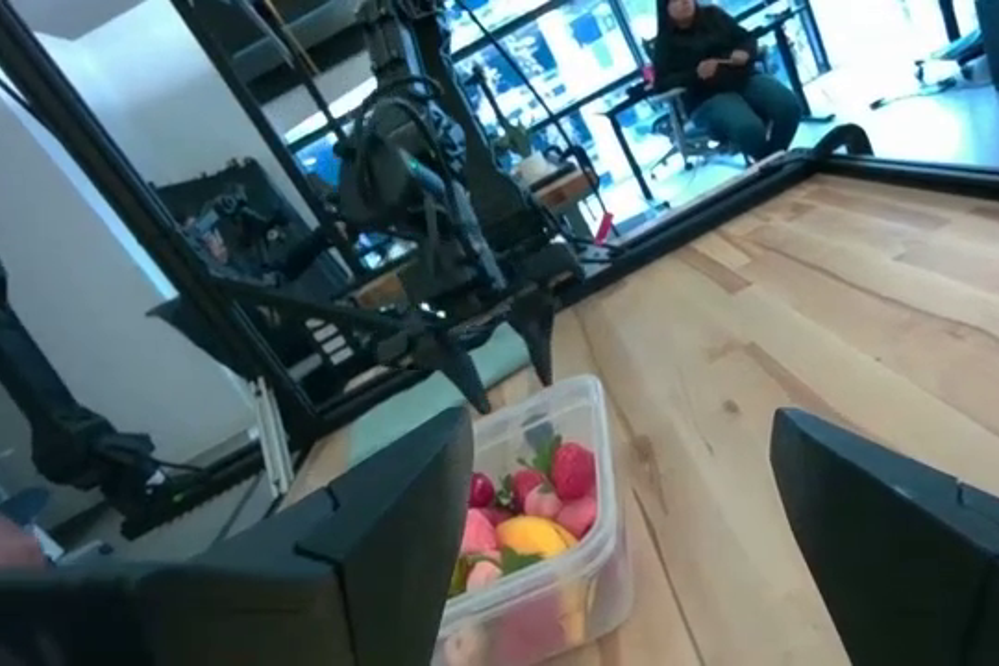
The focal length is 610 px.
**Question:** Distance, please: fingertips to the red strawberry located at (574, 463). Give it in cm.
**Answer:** 25.9 cm

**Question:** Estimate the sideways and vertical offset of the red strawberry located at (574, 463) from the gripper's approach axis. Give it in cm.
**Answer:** 1.5 cm to the left, 14.4 cm down

